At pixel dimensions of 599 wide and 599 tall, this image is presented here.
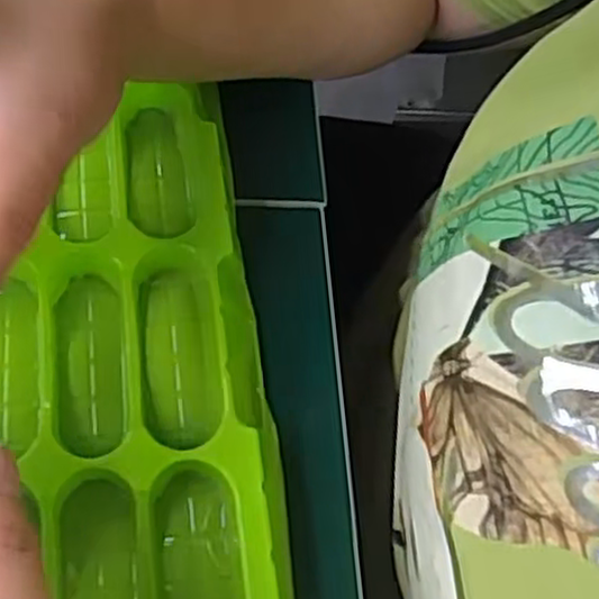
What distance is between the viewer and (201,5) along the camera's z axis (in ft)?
0.830

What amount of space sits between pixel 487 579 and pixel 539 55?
0.159m

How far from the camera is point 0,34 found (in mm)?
190

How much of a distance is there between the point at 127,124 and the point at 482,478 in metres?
0.193

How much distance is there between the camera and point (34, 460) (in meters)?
0.264

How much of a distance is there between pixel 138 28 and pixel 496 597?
0.628 ft

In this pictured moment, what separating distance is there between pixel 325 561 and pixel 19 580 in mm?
137

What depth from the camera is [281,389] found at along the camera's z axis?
32.3 centimetres

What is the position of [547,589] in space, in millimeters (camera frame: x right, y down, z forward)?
(61, 72, 236)

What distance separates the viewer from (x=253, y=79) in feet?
1.064

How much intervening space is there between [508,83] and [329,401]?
0.139m

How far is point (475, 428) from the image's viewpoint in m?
0.252

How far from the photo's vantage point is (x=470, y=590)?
24.8 cm

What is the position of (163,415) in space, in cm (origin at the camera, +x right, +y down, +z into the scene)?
(-5.2, 4.2, 30.1)

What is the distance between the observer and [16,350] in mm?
290

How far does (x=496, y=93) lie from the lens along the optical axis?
0.286 meters

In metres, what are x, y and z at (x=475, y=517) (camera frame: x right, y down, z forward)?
(0.047, 0.059, 0.251)
